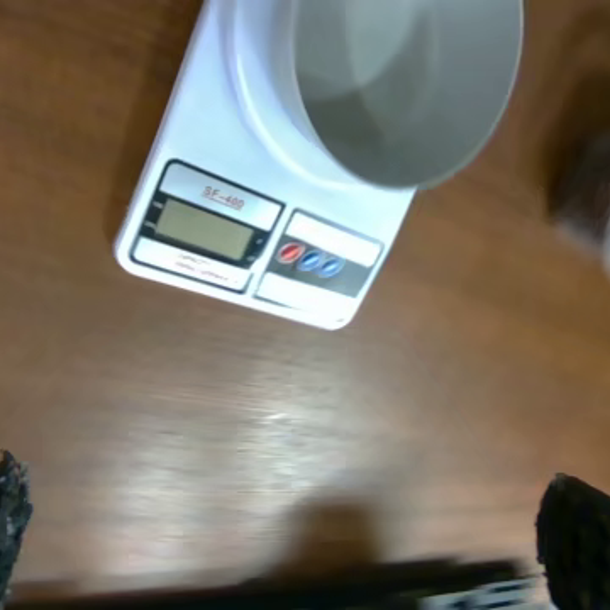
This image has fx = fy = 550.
right or left: to end up in the horizontal centre of the frame, which way does the display move?
=> right
So in this shot, is the display right or left of the blue button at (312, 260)?
=> left
